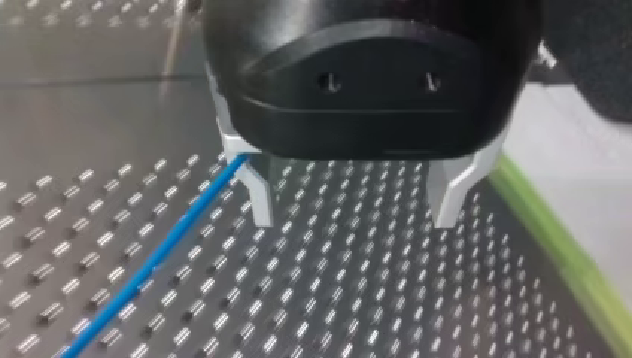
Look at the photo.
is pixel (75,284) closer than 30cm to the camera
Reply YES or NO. YES.
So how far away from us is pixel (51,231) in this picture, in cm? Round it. Approx. 22cm.
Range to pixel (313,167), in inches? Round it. Approx. 13in.
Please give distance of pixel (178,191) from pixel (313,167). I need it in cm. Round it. Approx. 10cm.
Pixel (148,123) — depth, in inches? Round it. Approx. 11in.
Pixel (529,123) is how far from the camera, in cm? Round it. Approx. 50cm.
